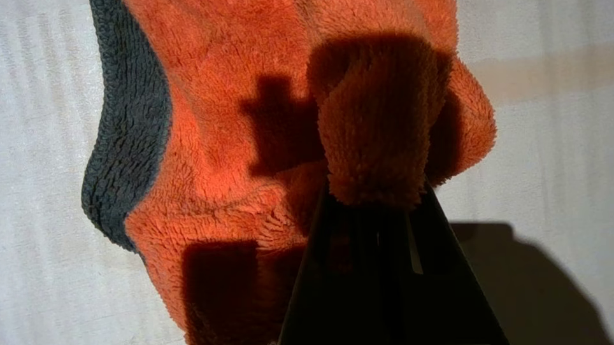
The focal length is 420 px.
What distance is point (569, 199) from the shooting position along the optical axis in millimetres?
162

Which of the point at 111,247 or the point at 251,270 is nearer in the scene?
the point at 251,270

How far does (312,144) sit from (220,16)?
5.2 centimetres

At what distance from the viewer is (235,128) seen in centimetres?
14.3

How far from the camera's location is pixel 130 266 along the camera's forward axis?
0.16m

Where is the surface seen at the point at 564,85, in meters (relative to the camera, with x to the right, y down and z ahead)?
(0.102, -0.034, 0.156)

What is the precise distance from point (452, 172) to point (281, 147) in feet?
0.19

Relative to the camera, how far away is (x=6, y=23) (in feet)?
0.48

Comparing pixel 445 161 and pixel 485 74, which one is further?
pixel 485 74

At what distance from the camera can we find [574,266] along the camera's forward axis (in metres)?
0.17

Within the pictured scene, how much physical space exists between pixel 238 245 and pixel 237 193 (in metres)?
0.02

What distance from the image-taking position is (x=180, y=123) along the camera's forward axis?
0.473 feet

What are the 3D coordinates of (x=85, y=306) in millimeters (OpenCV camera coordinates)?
(-82, 50, 159)

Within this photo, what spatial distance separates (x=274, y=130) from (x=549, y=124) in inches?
4.28

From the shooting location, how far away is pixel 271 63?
5.46 inches

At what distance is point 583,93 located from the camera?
0.16 metres

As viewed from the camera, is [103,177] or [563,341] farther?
[563,341]

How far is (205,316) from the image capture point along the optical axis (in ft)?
0.44

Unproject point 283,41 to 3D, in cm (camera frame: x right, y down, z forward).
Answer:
(-0.8, -4.3, 13.5)

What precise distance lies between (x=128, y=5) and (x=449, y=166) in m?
0.12

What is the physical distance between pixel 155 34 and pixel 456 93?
10.0 centimetres
